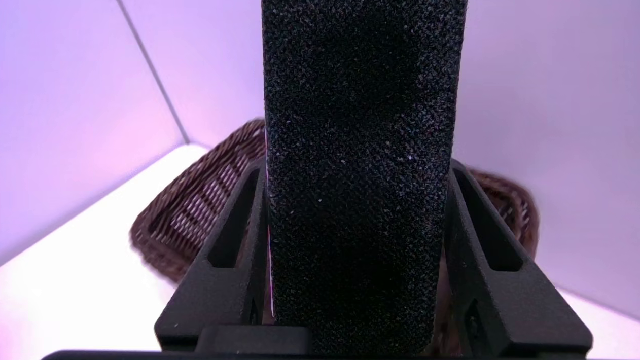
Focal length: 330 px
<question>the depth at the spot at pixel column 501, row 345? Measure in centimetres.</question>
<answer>The depth is 6.8 centimetres.</answer>
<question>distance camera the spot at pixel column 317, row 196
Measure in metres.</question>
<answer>The spot at pixel column 317, row 196 sits about 0.097 metres away.</answer>
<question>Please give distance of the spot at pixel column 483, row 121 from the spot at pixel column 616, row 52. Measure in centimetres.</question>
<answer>It's about 8.1 centimetres.</answer>
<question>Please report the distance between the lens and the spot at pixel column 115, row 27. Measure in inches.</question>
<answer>I'd estimate 17.3 inches.</answer>
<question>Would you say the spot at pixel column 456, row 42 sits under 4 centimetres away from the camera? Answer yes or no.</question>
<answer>no</answer>
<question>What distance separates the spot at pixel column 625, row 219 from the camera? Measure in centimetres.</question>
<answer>22.3 centimetres.</answer>
